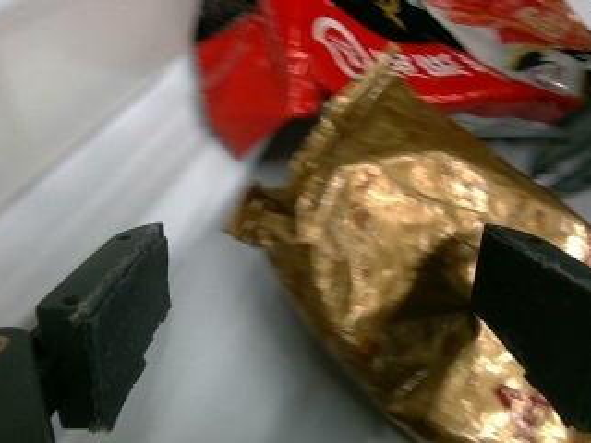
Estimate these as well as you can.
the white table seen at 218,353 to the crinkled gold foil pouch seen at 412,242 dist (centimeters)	6
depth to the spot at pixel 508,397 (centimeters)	9
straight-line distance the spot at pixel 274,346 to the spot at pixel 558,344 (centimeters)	7
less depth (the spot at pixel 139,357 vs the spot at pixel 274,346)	spot at pixel 139,357
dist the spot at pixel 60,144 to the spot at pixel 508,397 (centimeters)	13
